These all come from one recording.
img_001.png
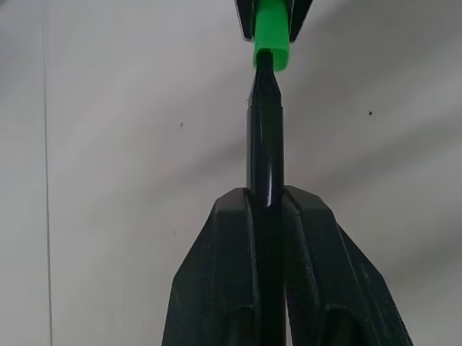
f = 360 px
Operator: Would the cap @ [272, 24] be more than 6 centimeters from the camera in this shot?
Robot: yes
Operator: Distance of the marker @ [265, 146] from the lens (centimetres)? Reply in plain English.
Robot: 9.5 centimeters.
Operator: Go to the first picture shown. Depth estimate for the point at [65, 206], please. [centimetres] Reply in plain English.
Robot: Looks like 26.5 centimeters.
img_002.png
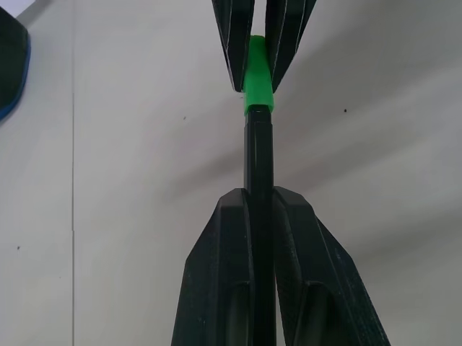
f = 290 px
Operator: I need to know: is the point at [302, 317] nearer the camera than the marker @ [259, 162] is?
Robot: yes
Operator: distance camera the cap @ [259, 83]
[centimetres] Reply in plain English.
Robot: The depth is 10.3 centimeters.
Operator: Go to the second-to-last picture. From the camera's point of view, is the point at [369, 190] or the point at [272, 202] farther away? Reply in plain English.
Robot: I think the point at [369, 190].
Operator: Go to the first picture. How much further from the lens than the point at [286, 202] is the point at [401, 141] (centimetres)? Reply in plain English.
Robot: Estimated 7.2 centimeters.
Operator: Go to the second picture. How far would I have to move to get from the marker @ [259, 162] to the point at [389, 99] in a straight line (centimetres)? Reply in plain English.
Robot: ~10.2 centimeters
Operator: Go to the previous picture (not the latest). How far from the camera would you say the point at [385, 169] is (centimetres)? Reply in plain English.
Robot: Somewhere near 15.8 centimeters.
